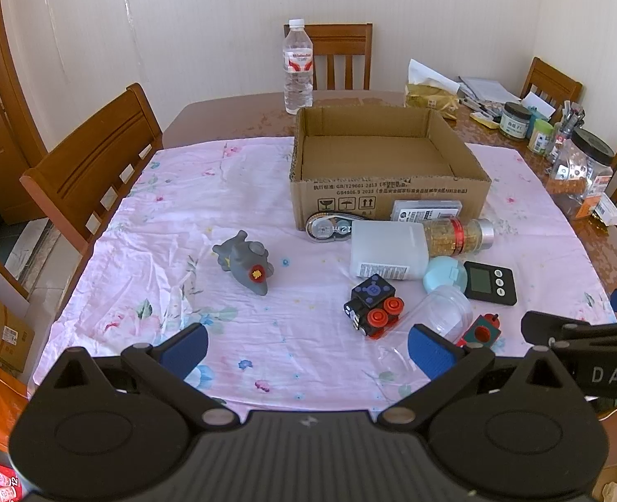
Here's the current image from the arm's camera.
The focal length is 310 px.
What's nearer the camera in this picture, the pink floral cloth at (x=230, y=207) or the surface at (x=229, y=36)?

pink floral cloth at (x=230, y=207)

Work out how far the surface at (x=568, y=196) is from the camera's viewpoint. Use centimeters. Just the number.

38.6

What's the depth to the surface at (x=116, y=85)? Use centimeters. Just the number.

119.6

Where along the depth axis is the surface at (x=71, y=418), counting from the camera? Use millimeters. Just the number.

46

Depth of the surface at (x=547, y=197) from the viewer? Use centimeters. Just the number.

42.6

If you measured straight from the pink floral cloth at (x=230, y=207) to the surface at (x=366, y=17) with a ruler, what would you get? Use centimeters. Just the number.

121.6

